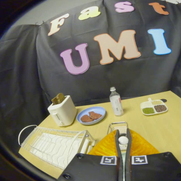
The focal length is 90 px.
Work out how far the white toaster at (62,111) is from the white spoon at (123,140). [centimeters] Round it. Around 53 centimeters.
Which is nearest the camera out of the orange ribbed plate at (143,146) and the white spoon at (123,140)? The orange ribbed plate.
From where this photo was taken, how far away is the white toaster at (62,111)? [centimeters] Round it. Around 58 centimeters.
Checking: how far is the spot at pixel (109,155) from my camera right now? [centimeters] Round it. Around 7 centimeters.
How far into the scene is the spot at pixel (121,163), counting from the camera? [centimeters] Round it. Around 6 centimeters.
